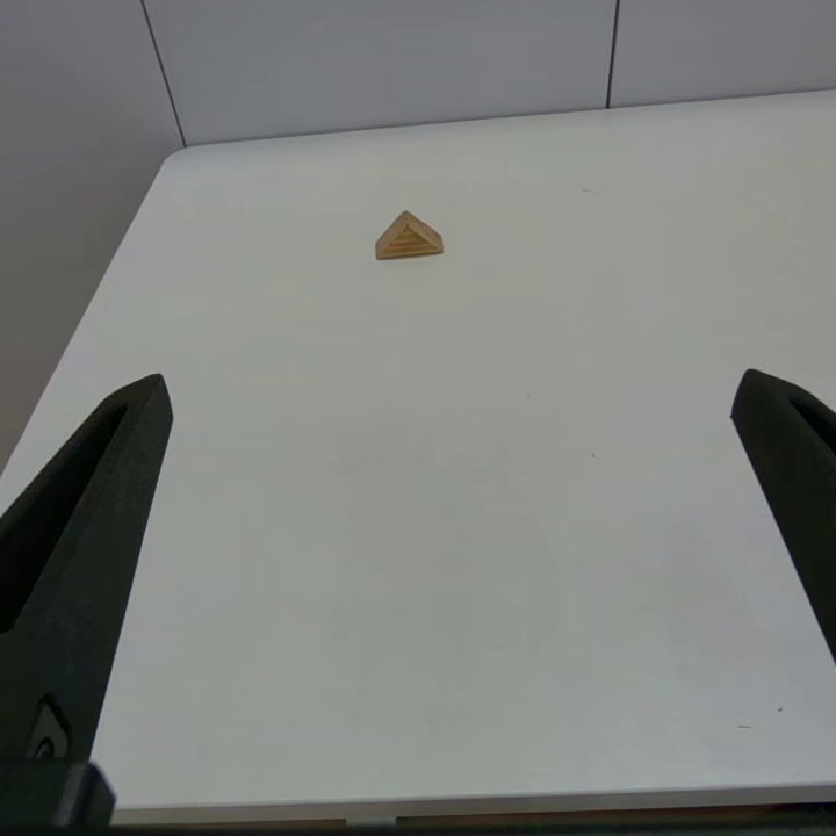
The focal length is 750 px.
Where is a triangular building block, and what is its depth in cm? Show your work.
Location: (409, 237)
Edge pixels: (380, 237), (437, 231)
Size in the image = sqrt((437 - 380)^2 + (237 - 231)^2) = 57 px
Actual size ≈ 4.0 cm
Distance from the camera = focal length * actual size / size in the image = 750 * 4.0 / 57 = 52.6 cm
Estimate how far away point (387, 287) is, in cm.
51.0
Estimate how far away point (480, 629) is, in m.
0.320
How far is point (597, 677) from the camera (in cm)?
30.0
